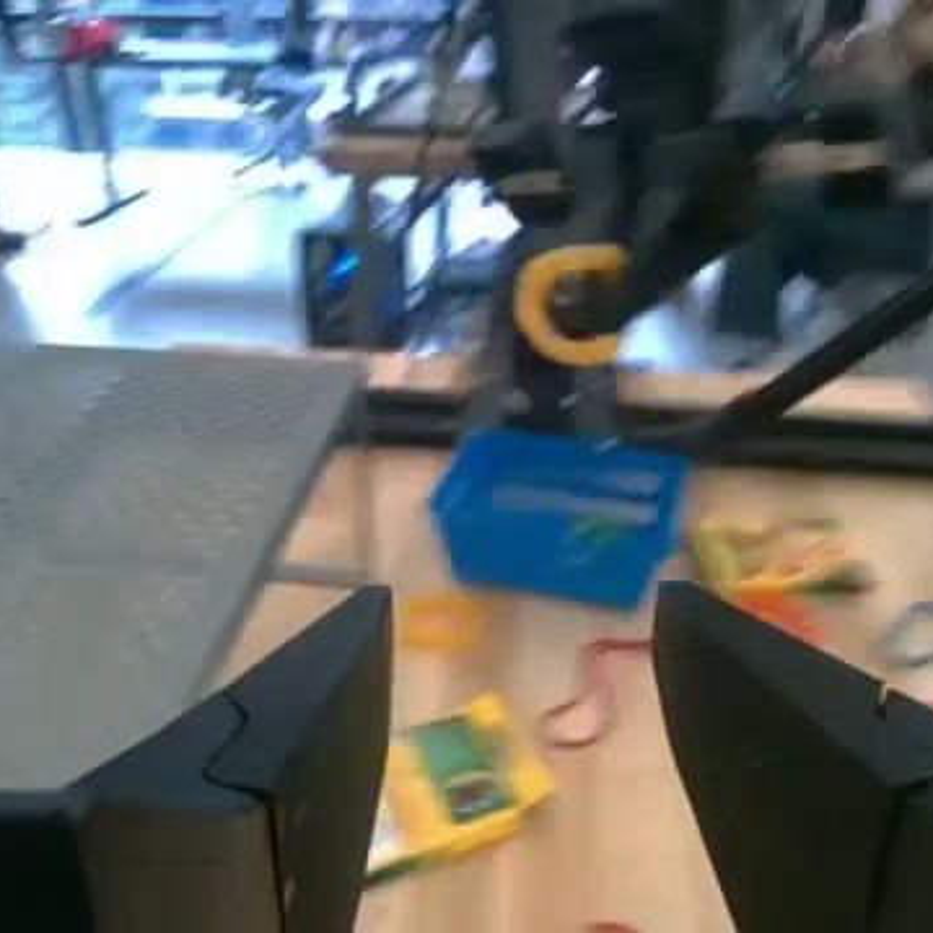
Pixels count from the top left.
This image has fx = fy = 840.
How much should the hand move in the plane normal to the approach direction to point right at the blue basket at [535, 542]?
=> 1.5 inches right, then 6.4 inches down
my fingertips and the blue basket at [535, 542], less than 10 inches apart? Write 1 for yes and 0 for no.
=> 0
